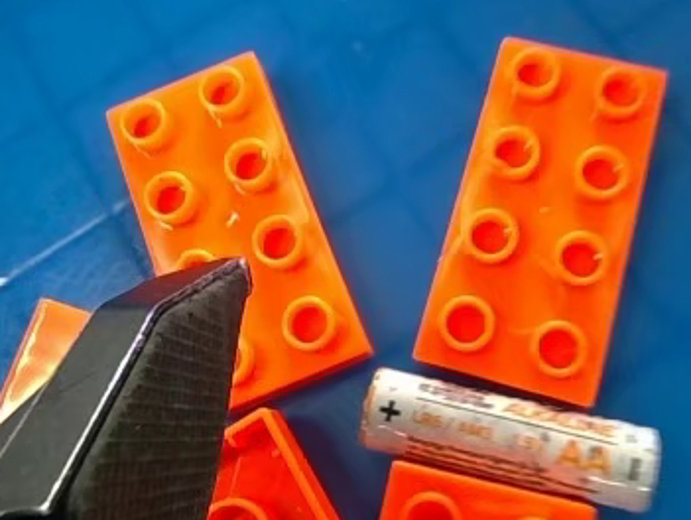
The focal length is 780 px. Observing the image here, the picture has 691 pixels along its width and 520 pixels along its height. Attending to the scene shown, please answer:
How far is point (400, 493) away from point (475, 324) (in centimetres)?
3.1

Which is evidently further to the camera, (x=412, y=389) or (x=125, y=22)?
(x=125, y=22)

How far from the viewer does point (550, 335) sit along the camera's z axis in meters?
0.132

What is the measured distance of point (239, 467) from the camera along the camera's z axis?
0.420 feet

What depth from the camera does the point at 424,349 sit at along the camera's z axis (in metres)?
0.133

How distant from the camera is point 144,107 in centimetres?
15.1

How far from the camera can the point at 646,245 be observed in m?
0.138

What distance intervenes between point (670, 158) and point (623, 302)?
1.16 inches

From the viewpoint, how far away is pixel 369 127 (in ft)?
0.499

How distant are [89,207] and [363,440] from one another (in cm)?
7.2

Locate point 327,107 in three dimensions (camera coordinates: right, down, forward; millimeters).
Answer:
(-3, -31, 155)

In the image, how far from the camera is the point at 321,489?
4.99 inches

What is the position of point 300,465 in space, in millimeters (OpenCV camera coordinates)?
(-7, 32, 125)

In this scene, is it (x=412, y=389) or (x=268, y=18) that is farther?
(x=268, y=18)

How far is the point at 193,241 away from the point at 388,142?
41 mm

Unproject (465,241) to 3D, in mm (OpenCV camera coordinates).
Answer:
(21, -3, 135)

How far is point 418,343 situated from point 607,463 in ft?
0.118

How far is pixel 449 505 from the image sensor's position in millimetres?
119

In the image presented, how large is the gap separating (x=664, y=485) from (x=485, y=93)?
0.258 feet

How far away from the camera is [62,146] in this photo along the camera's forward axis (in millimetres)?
160
